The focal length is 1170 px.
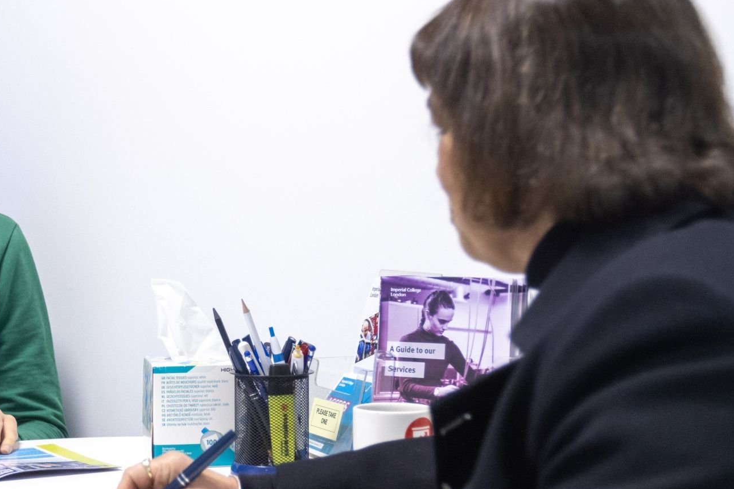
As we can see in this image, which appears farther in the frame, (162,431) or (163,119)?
(163,119)

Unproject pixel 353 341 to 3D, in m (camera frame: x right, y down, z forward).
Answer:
(-0.02, 0.14, 1.66)

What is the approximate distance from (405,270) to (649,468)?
1.01 metres

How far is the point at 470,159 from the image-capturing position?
0.84 metres

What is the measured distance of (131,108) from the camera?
1.92 m

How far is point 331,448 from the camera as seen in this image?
132 centimetres

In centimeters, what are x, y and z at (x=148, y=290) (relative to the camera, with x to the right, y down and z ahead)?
(-36, 8, 189)

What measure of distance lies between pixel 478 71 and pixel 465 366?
534 mm

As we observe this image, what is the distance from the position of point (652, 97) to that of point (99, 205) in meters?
1.33

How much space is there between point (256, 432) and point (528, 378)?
652 millimetres

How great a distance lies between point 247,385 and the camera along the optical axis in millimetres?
1295

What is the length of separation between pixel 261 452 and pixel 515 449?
64 cm

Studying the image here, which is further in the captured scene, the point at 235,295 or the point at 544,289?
the point at 235,295

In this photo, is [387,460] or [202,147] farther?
[202,147]

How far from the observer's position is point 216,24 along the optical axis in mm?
1806

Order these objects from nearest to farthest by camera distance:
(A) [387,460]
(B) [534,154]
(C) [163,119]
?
1. (B) [534,154]
2. (A) [387,460]
3. (C) [163,119]

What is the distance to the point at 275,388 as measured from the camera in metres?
1.31

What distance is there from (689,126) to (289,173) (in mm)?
971

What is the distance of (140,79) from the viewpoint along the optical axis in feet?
6.24

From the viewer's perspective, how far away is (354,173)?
1.66 m

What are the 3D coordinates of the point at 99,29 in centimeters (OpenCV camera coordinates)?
(-45, -37, 195)

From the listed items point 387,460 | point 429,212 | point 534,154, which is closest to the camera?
point 534,154

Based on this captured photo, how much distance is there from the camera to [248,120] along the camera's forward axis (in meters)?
1.77
